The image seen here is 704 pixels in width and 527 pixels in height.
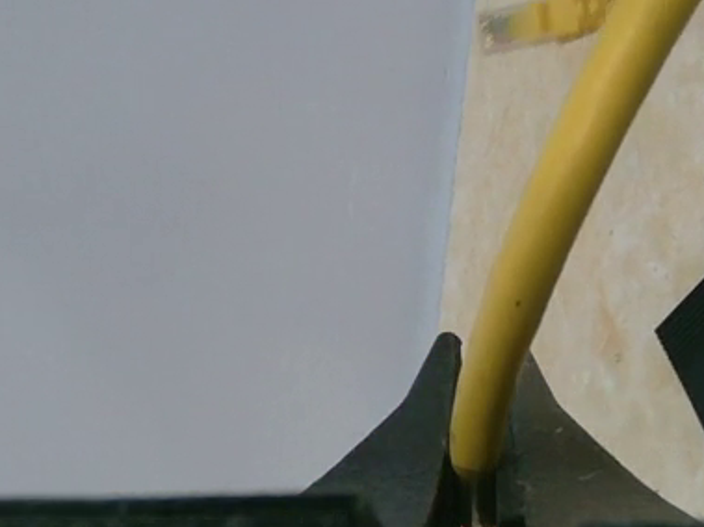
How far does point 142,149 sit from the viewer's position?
703 millimetres

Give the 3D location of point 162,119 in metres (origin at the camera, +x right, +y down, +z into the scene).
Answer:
(-0.156, -0.122, 0.710)

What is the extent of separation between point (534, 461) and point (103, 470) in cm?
65.7

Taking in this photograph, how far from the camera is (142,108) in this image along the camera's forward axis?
703 mm

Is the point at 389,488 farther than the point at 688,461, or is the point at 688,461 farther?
the point at 688,461

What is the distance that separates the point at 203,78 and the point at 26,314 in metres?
0.240

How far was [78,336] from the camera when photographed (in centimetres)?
68.5

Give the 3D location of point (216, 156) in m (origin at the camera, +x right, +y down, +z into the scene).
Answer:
(-0.114, -0.093, 0.723)

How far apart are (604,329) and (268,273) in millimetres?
322

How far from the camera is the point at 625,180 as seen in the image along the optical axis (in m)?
0.530

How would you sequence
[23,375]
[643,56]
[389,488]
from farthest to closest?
[23,375] → [389,488] → [643,56]

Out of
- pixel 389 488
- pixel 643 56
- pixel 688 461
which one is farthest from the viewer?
pixel 688 461

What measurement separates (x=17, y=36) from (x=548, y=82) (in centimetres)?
42.0

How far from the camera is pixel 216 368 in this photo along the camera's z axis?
0.721 metres

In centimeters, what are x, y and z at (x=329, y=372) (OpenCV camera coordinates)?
(-1.7, 10.0, 75.6)

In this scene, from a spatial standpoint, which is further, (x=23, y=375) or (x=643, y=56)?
(x=23, y=375)

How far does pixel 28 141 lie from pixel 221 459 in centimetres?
30.3

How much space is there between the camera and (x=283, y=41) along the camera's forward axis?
0.746 meters

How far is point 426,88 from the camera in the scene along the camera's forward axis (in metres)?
0.794

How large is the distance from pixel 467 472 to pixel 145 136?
0.650 metres

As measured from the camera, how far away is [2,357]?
66.6cm

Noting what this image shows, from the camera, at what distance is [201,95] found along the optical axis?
72.0 cm

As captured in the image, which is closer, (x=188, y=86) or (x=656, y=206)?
(x=656, y=206)
